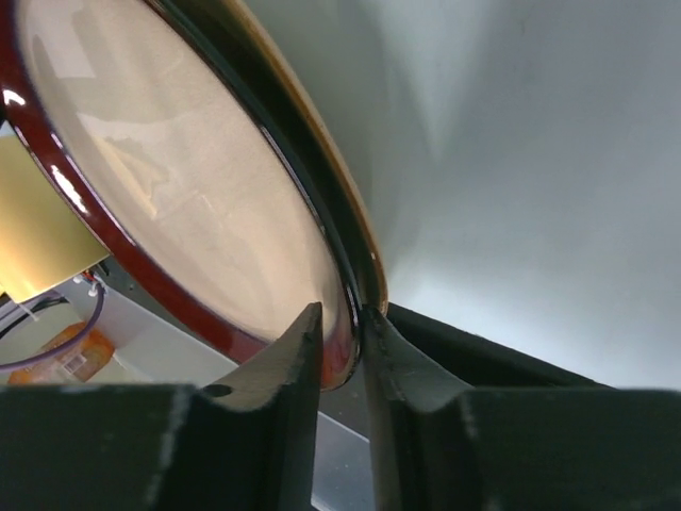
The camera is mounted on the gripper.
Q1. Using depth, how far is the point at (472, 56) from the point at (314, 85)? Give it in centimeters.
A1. 5.2 centimeters

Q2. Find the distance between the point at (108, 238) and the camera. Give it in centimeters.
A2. 24.6 centimeters

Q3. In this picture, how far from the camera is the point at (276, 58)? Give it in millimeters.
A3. 97 millimeters

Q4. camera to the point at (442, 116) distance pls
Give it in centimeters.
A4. 11.2 centimeters

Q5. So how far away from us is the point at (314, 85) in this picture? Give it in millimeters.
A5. 130 millimeters

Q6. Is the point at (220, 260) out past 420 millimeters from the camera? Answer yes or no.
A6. no

